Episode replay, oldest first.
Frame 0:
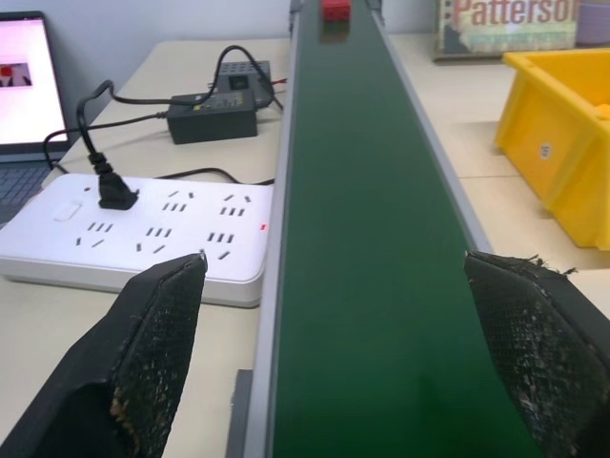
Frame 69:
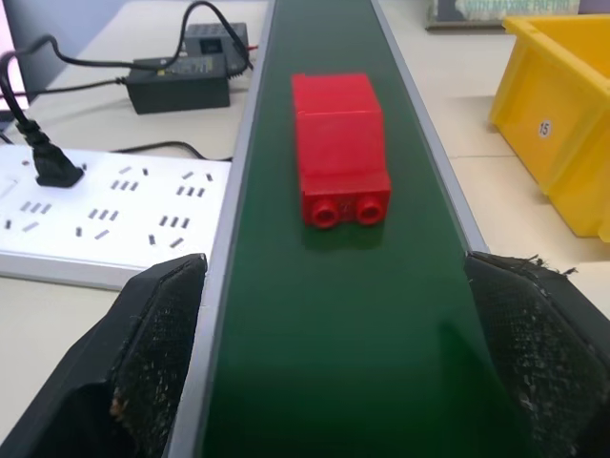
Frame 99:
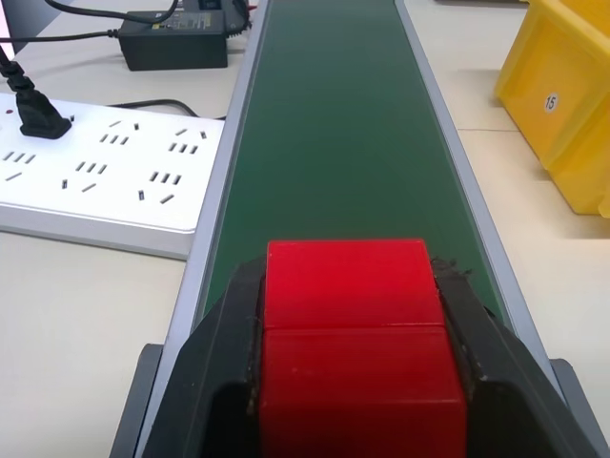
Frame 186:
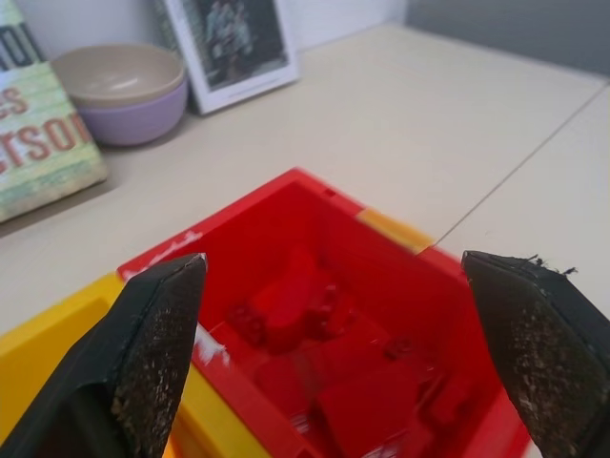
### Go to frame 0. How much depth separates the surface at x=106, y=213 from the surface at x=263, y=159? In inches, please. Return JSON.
{"result_in": 3.8}

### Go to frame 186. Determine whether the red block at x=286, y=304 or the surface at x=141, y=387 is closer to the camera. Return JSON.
{"result": "surface at x=141, y=387"}

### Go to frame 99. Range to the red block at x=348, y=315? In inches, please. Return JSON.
{"result_in": 2.6}

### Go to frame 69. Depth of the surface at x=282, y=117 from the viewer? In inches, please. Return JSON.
{"result_in": 7.1}

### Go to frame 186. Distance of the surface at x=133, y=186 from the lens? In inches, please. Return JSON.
{"result_in": 14.1}

